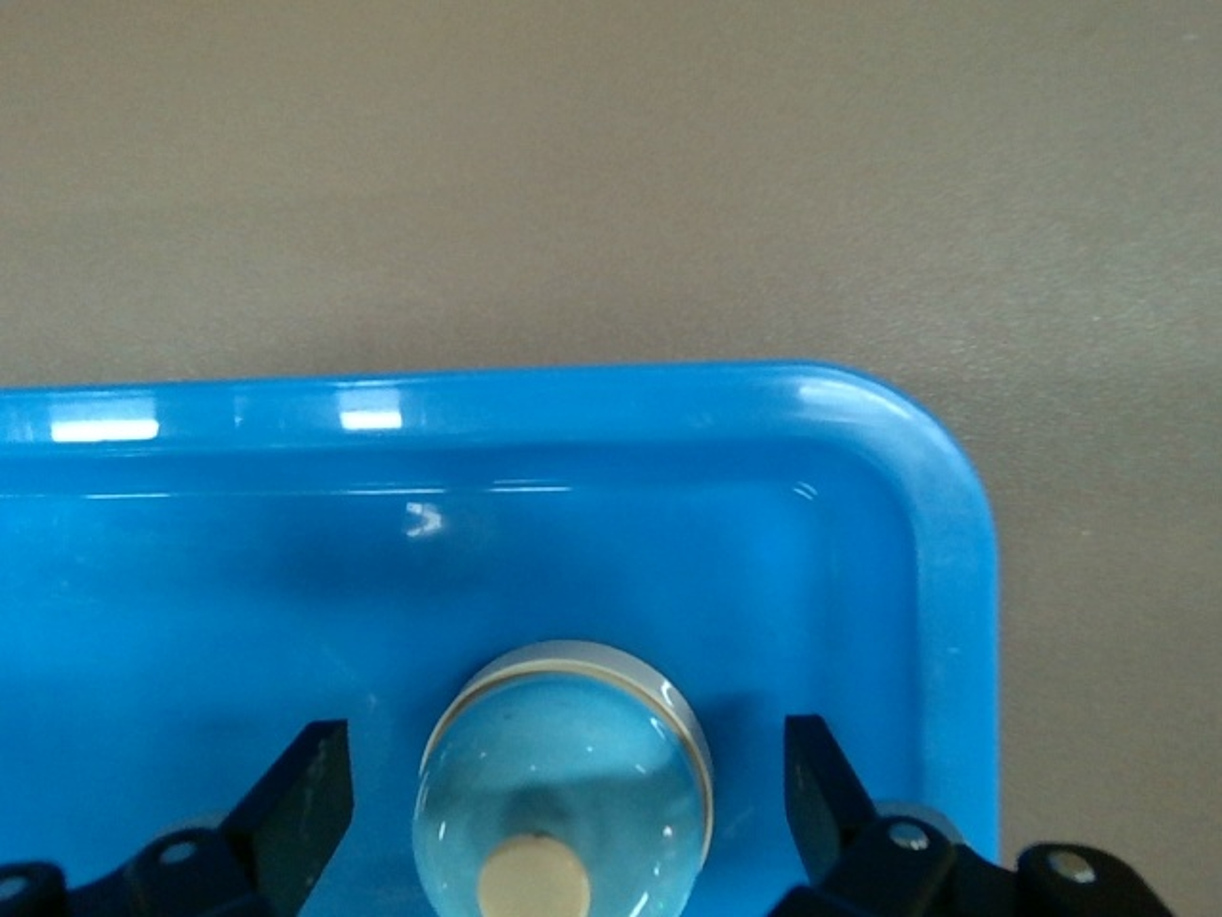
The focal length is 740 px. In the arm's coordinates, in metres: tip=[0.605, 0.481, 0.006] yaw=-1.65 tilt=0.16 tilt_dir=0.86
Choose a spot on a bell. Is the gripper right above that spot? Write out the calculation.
Bell: at (564, 774)
Going straight down, the gripper lands at: (566, 730)
Offset right in the image ≈ 0.006 m
Offset up in the image ≈ 0.003 m
Image right, in the arm's axes = (cos(yaw), sin(yaw)) = (cos(-1.65), sin(-1.65)) = (-0.079, -0.997)
Image up, in the arm's axes = (-sin(yaw), cos(yaw)) = (0.997, -0.079)
Move = offset right · image right + offset up · image up = 0.006 · (-0.079, -0.997) + 0.003 · (0.997, -0.079) = (0.003, -0.006) m
Goal = tip + move = (0.605, 0.481) + (0.003, -0.006) = (0.608, 0.475) m
Distance to move = √(0.003² + (-0.006)²) = 0.007 m
Lined up (within 0.02 m)? 0.007 < 0.02, so yes
